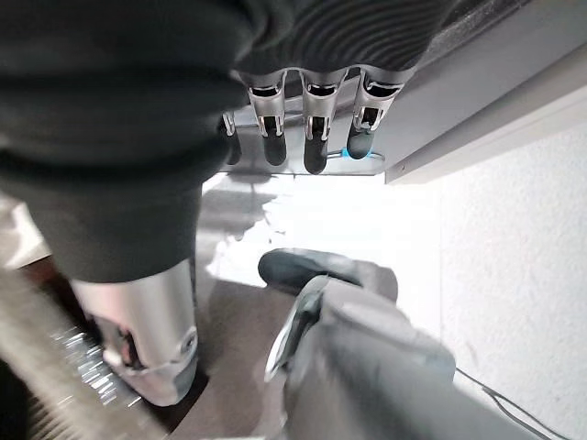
Give the depth of point (248, 249) relative to the camera. Give it in cm. Roughly is fine. Format: JSON
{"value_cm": 51}
Distance of point (430, 306) from the lens? Give it in cm. Roughly is fine. Format: JSON
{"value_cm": 50}
Next: depth of point (434, 196) minus depth of point (414, 27). Give it in cm. Roughly is fine. Format: JSON
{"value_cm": 44}
Could you estimate how far point (137, 297) is from the camera? Give it in cm. Roughly is fine. Format: JSON
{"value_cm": 8}
Work out whether point (149, 273) or point (245, 268) is the more distant one. Format: JSON
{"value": "point (245, 268)"}
How far is point (434, 196) away from point (414, 27)? Give it in cm. Roughly is fine. Format: JSON
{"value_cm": 51}
distance from point (137, 297) to point (245, 268)? Give it in cm. Roughly is fine. Format: JSON
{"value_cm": 43}
